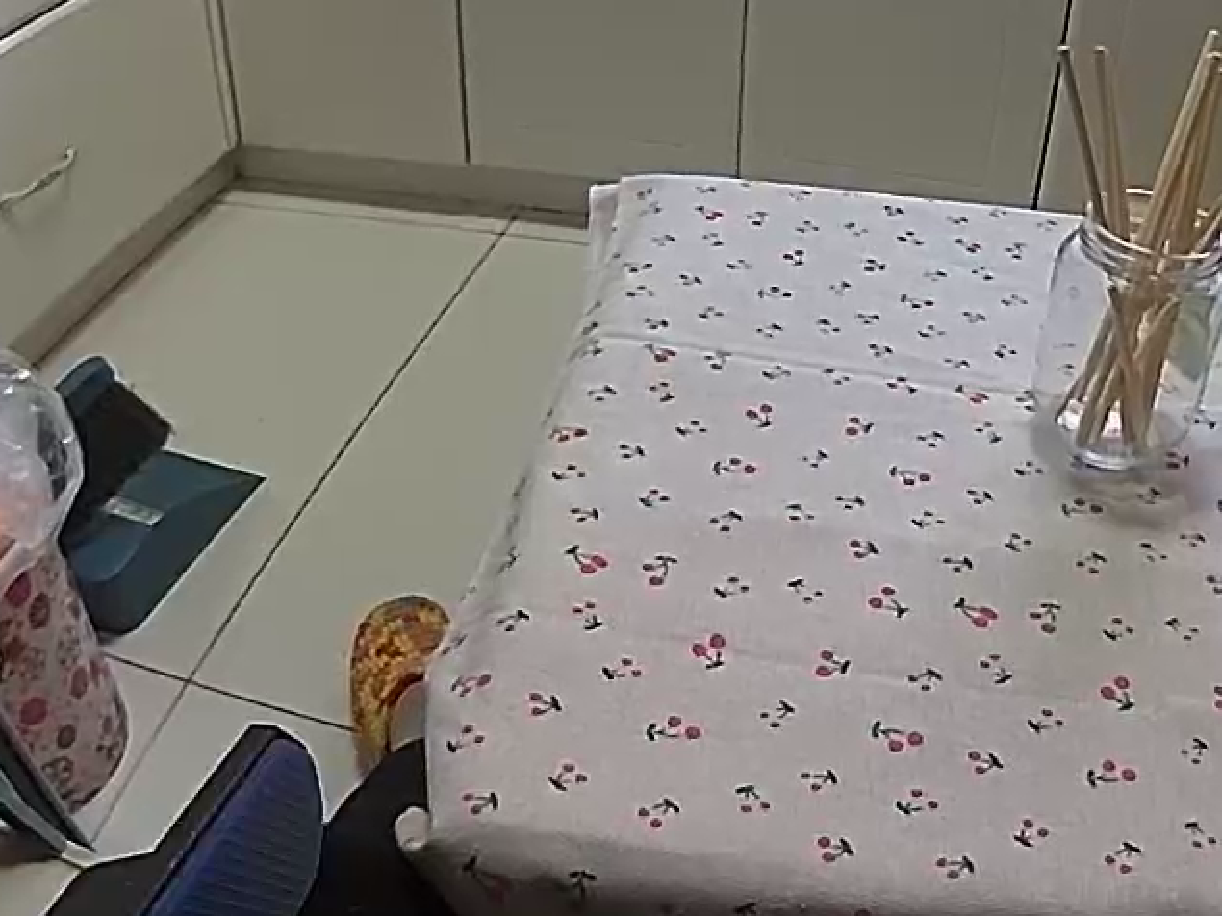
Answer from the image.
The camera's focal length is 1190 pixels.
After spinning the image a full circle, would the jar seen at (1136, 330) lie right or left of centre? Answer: right
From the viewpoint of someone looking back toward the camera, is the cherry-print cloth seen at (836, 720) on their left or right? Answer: left
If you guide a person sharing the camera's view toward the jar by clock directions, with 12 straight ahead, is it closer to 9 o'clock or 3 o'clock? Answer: 3 o'clock
